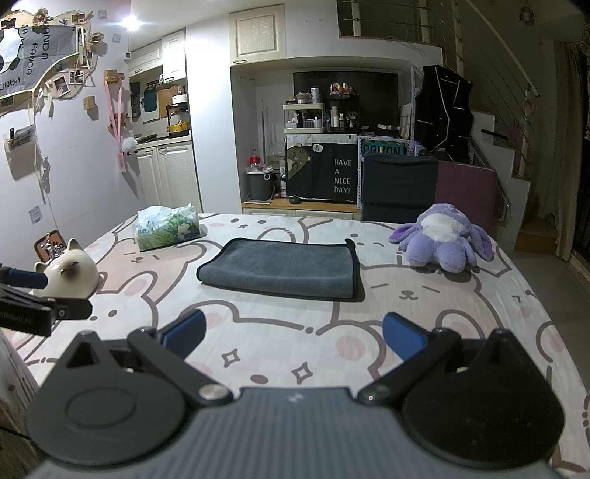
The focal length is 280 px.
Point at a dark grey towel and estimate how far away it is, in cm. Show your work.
Location: (324, 272)
Edges: (199, 267), (357, 269)
Apparent size = √((357 − 199)² + (269 − 267)²) = 158 px
True size ≈ 30.1 cm
Distance = focal length × true size ÷ apparent size = 280 × 30.1 ÷ 158 = 53.3 cm
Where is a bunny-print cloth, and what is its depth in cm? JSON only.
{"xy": [261, 340], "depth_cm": 38.3}
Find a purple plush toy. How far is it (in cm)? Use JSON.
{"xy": [437, 240], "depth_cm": 49.7}
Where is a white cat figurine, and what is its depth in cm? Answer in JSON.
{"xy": [72, 275], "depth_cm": 42.4}
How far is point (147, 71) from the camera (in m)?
2.040
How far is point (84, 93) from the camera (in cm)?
76.6
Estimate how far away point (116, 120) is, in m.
0.975
